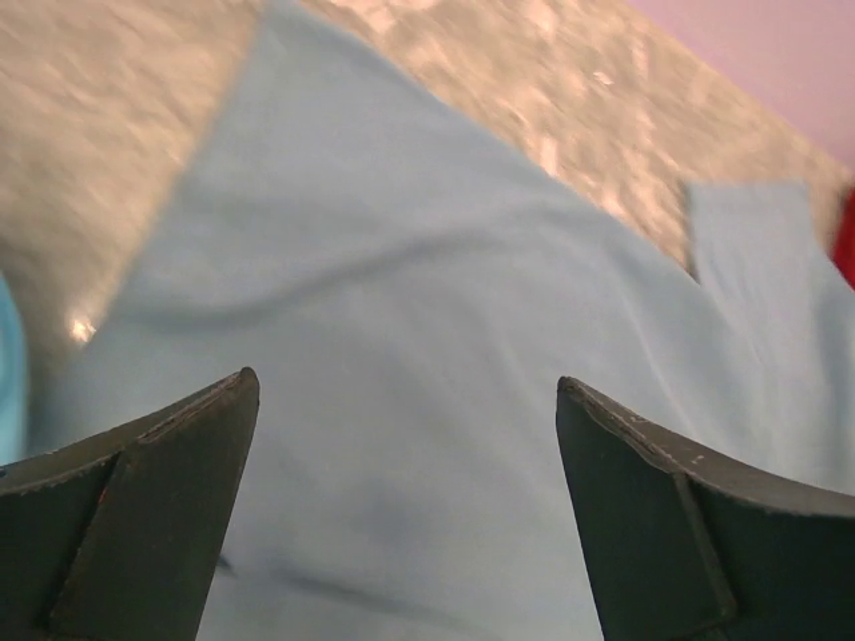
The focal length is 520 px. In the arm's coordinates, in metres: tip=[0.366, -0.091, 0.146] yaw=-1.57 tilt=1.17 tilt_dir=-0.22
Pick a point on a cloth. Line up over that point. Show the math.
Cloth: at (354, 246)
Going straight down, the gripper lands at: (293, 411)
Offset right in the picture ~ 0.026 m
Offset up in the picture ~ 0.093 m
Picture right, in the arm's axes = (cos(yaw), sin(yaw)) = (cos(-1.57), sin(-1.57)) = (0.001, -1.000)
Picture up, in the arm's axes = (-sin(yaw), cos(yaw)) = (1.000, 0.001)
Move = offset right * picture right + offset up * picture up = 0.026 * (0.001, -1.000) + 0.093 * (1.000, 0.001) = (0.093, -0.026) m
New position = tip + move = (0.366, -0.091) + (0.093, -0.026) = (0.459, -0.117) m
Distance to move = sqrt(0.093**2 + (-0.026)**2) = 0.097 m
Already lined up (within 0.02 m)? 0.097 >= 0.02, so no
